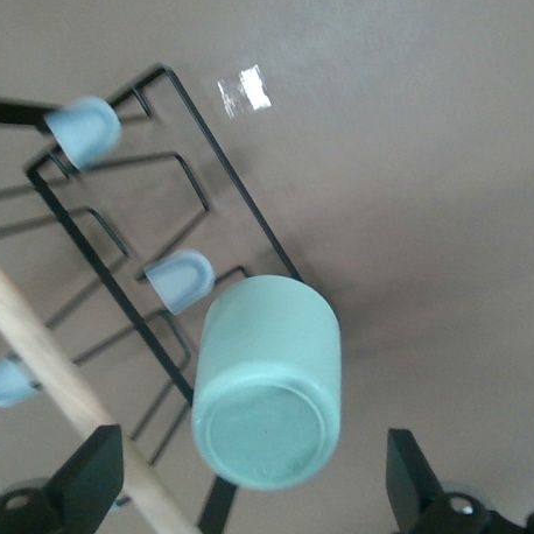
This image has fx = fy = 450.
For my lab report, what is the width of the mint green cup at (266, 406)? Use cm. 6.2
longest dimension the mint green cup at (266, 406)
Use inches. 3.9
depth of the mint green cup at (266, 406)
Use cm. 18.4
